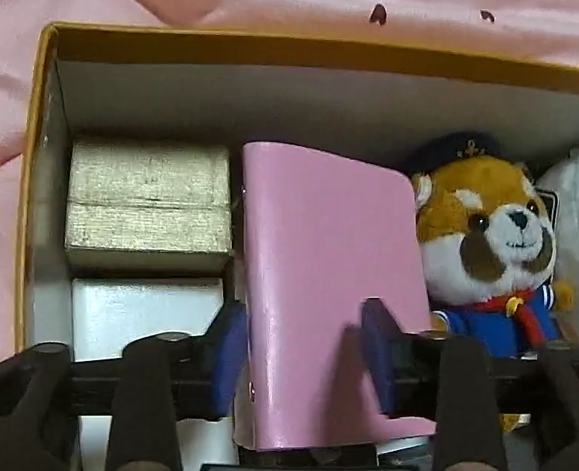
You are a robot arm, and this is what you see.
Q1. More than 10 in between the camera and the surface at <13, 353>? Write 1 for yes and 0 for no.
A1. 0

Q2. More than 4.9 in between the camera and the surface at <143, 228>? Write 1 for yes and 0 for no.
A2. 1

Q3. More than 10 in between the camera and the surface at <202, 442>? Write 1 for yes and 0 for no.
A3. 0

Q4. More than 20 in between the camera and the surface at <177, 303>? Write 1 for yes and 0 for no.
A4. 0

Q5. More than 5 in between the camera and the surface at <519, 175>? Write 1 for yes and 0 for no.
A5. 1

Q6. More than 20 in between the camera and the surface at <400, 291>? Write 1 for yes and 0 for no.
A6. 0

